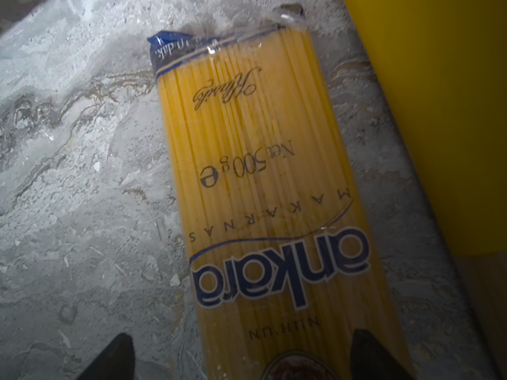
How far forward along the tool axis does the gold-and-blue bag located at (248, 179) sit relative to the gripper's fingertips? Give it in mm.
~54 mm.

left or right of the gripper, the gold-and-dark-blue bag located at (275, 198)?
Right.

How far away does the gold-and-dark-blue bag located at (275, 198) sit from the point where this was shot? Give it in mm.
~125 mm.

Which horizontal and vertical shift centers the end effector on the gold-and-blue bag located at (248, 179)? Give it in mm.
Right by 6 mm, then up by 30 mm.

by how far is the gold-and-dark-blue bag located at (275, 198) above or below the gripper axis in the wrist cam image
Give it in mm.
Up by 26 mm.

